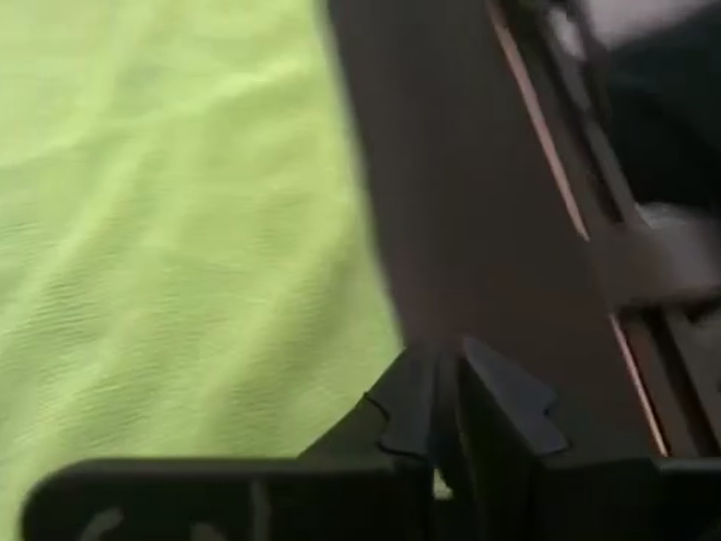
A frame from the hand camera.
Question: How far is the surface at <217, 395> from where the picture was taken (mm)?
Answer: approx. 149 millimetres

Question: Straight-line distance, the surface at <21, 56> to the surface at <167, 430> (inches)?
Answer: approx. 7.4 inches

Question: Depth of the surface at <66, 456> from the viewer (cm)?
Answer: approx. 14.9 centimetres

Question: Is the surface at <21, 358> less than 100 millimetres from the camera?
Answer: no

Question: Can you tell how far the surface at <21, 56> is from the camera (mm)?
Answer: approx. 228 millimetres

